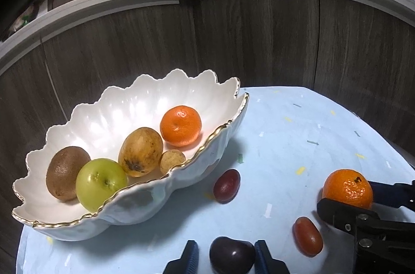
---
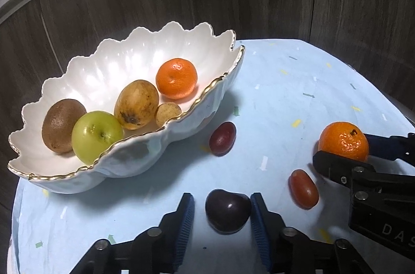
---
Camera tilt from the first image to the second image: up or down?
down

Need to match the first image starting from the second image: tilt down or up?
up

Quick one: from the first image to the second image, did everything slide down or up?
up

